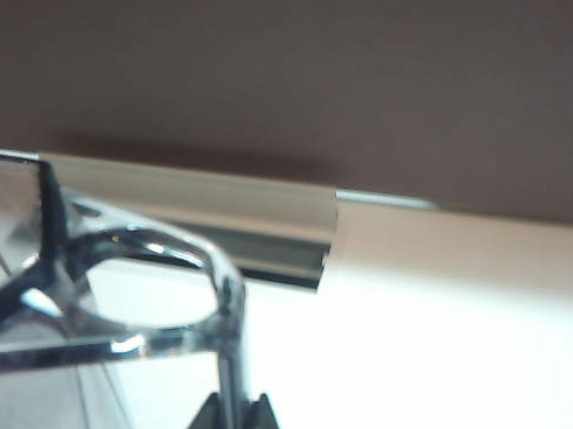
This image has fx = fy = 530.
Q: distance between the spot at pixel (158, 199) and the spot at pixel (517, 48), in cm? Just the number.
41.3
Measure the spot at pixel (224, 102) to the spot at pixel (184, 115), straight line. Measure in cm. Just the number.
5.5
What is the depth value of the spot at pixel (184, 115), in cm? Just the number.
56.4
What's the 3D distance the spot at pixel (173, 85) to the spot at pixel (258, 271), in cm? Just the number.
20.8
From the camera, how far is the spot at pixel (158, 199), in cm? Just the number.
63.1
Depth of the spot at pixel (326, 77) from the viewer, in cm? Just the number.
47.9
How much distance separates the camera from the spot at pixel (258, 271), in cm? Just the number.
54.8
For this image, determine the depth of the spot at pixel (173, 85). Measure in cm. Just the number.
53.7
